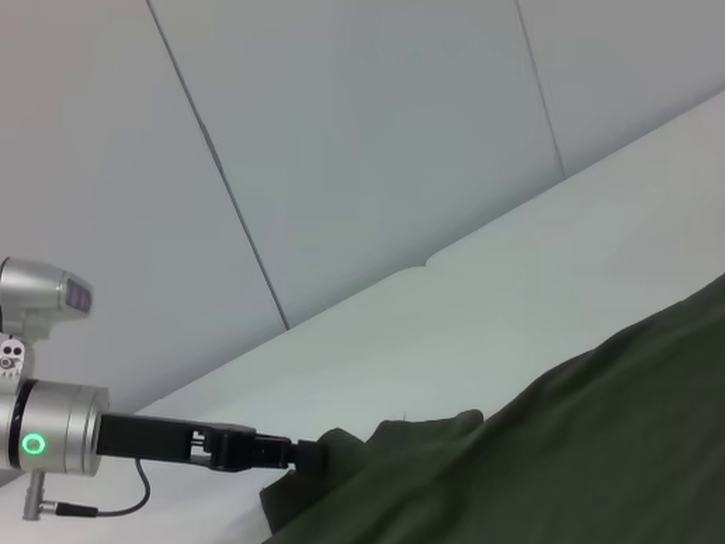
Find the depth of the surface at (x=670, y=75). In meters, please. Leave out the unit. 1.049
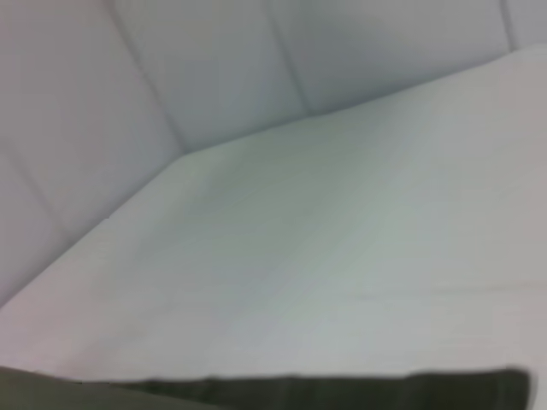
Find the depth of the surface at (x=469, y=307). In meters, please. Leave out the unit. 0.396
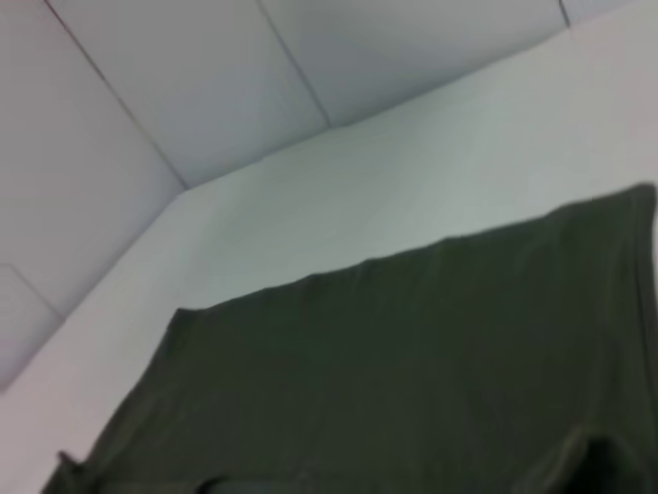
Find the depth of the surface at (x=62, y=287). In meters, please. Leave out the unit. 1.015
